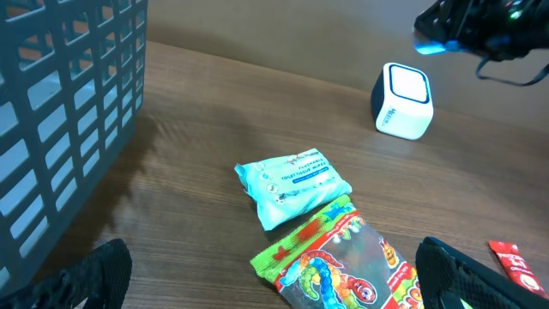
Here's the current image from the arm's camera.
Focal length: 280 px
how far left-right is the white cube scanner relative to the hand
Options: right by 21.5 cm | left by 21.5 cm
right by 21.5 cm
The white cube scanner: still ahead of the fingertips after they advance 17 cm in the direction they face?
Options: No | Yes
Yes
